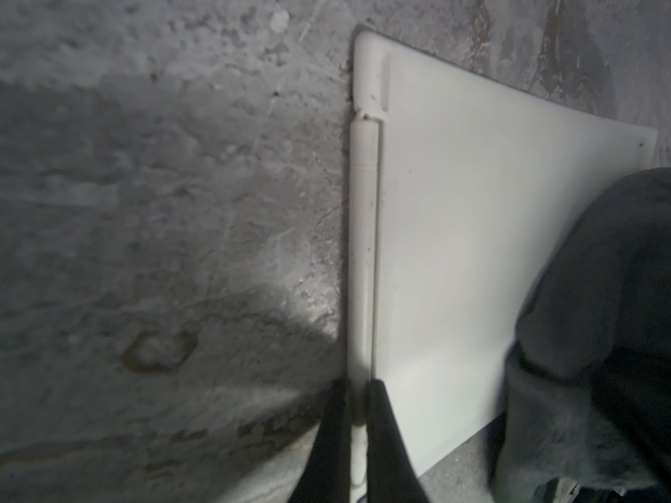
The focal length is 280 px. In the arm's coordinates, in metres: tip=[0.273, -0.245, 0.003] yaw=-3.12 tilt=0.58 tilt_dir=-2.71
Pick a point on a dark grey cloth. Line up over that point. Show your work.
Dark grey cloth: pixel (651, 250)
Where the gripper would land: (361, 400)
Error right in the picture ≈ 0.142 m
Error up in the picture ≈ 0.036 m
Picture right, in the arm's axes = (cos(yaw), sin(yaw)) = (cos(-3.12), sin(-3.12)) = (-1.000, -0.022)
Picture up, in the arm's axes = (-sin(yaw), cos(yaw)) = (0.022, -1.000)
Move = error right × picture right + error up × picture up = 0.142 × (-1.000, -0.022) + 0.036 × (0.022, -1.000) = (-0.141, -0.039) m
New position = tip + move = (0.273, -0.245) + (-0.141, -0.039) = (0.132, -0.284) m
Distance to move = √((-0.141)² + (-0.039)²) = 0.146 m
Lined up before the move (within 0.02 m)? 0.146 ≥ 0.02, so no
